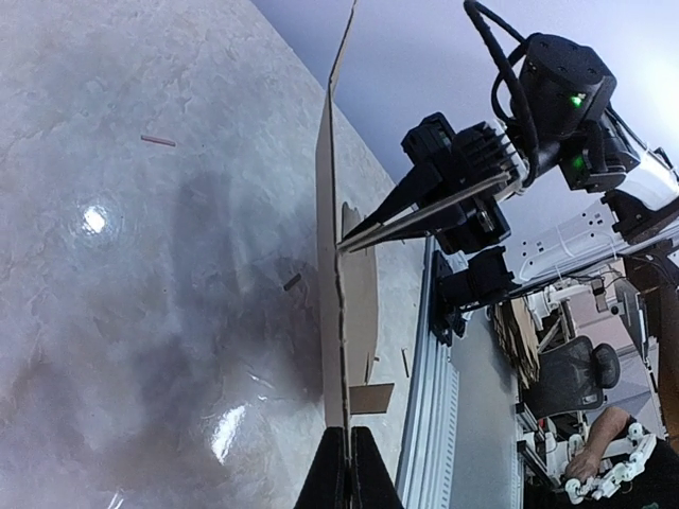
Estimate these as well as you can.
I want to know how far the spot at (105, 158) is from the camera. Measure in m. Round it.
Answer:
0.25 m, roughly.
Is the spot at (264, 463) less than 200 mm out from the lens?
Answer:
No.
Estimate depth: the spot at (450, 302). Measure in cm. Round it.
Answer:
I'd estimate 64 cm.
